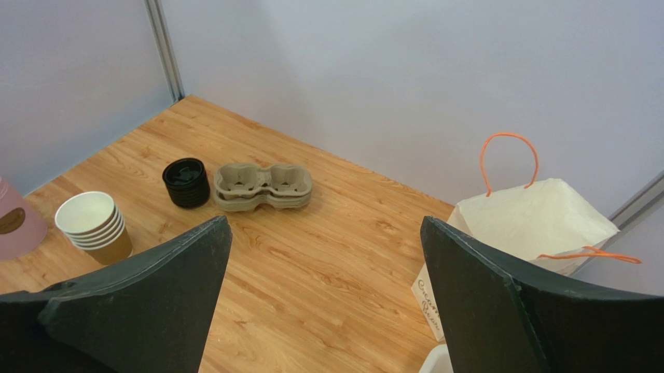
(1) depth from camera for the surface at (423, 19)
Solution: around 24.3 in
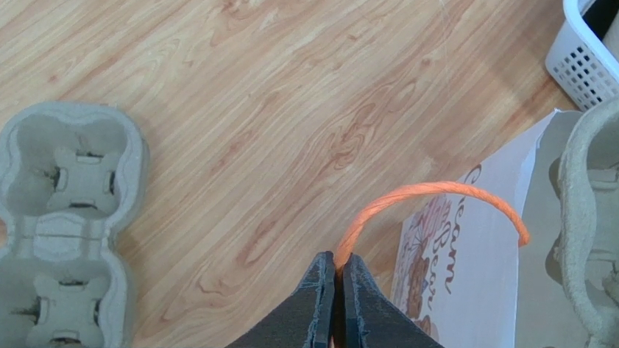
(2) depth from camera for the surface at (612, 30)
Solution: around 18.8 in
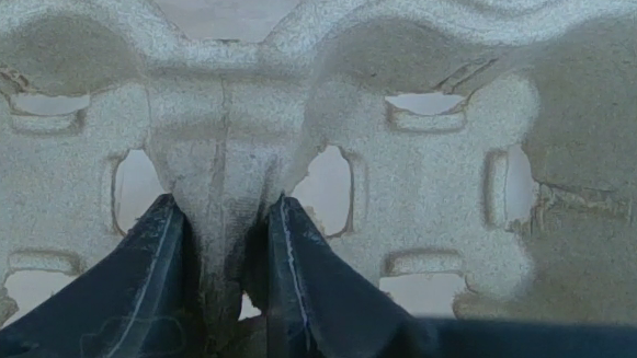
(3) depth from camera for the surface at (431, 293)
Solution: around 7.2 in
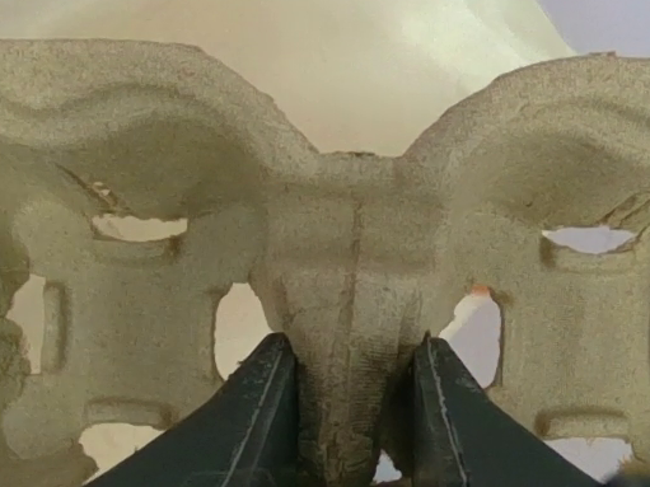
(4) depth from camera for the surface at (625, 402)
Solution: around 6.9 in
